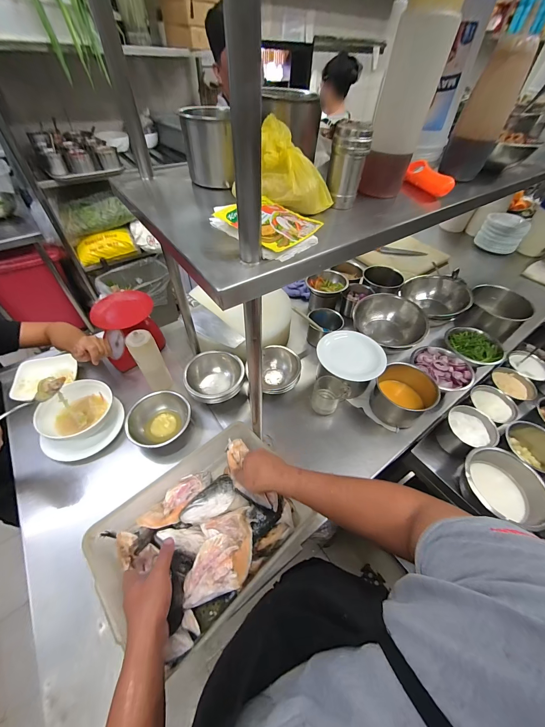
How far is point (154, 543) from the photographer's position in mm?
506

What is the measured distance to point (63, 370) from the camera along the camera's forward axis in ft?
2.502

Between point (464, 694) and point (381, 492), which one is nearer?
point (464, 694)

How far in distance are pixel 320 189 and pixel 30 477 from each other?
831mm

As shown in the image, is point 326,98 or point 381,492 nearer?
point 381,492

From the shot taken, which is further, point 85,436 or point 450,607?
point 85,436

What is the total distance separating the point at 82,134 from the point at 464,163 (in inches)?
75.30

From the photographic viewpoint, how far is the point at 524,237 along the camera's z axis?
1.379 metres

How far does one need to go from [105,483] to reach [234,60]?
77.5 centimetres

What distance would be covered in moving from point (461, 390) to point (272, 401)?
549 millimetres

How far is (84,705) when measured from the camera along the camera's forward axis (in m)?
0.419

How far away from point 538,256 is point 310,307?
1238mm

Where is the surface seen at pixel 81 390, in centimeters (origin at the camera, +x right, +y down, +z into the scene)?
(-49.5, 7.0, 69.5)

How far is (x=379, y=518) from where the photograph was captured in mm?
353

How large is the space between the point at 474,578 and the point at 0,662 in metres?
1.848

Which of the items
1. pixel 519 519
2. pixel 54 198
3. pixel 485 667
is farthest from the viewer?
pixel 54 198

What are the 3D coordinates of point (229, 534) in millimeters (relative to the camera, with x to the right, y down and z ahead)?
(-75, 301, 474)

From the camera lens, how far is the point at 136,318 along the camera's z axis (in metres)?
0.781

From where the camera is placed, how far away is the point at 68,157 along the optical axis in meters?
1.320

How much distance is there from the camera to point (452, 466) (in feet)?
2.389

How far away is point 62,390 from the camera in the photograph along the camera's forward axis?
0.654 metres

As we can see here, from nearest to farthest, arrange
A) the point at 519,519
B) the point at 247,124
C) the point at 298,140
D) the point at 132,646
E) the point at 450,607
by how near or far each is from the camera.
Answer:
the point at 450,607, the point at 247,124, the point at 132,646, the point at 298,140, the point at 519,519

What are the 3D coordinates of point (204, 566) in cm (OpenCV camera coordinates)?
(-11.6, 34.3, 45.5)
